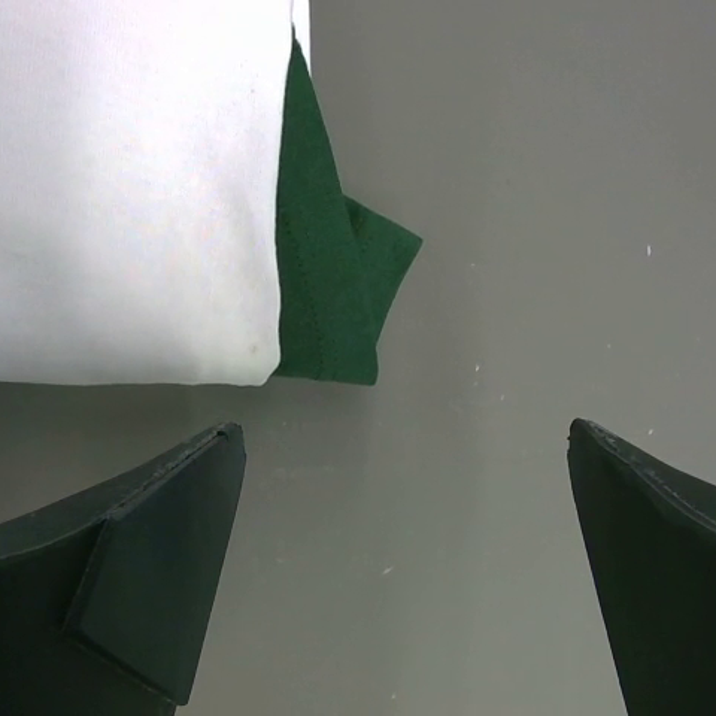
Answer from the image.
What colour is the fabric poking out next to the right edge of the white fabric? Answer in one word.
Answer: Green
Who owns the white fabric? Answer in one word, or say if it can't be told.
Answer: Unknown
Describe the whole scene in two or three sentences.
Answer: A white piece of fabric lies at the upper left of a plain grey surface, with dark green fabric sticking out from its right side. Small pale specks are scattered over the surface. Two dark gripper fingers reach in from the lower left and lower right corners.
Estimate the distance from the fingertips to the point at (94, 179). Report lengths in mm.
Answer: 96
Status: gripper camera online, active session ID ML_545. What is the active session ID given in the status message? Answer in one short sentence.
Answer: The active session ID is ML_545.
